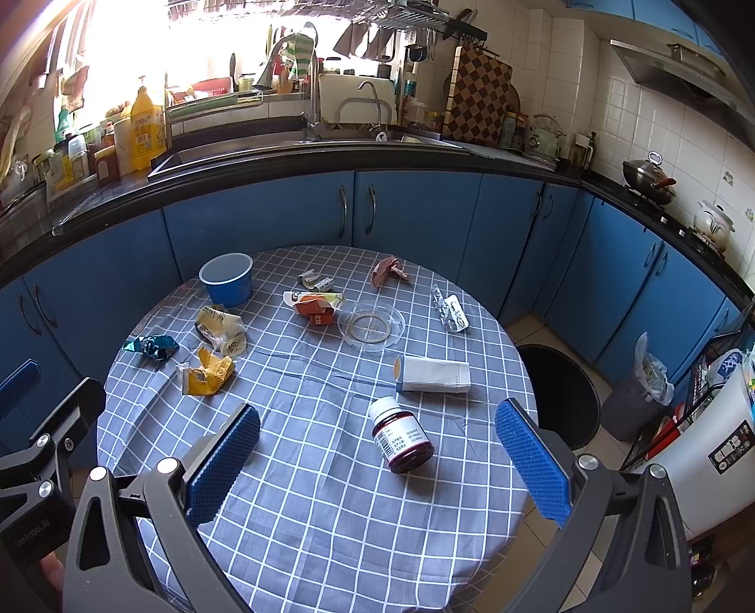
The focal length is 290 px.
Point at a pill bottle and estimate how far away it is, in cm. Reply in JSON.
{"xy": [405, 445], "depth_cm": 22.5}
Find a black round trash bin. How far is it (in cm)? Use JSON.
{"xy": [567, 401], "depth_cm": 47.3}
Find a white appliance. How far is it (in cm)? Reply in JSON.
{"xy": [344, 103], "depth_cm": 75.9}
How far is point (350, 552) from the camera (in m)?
0.181
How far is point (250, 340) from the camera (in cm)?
35.2
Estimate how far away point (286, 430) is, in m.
0.267
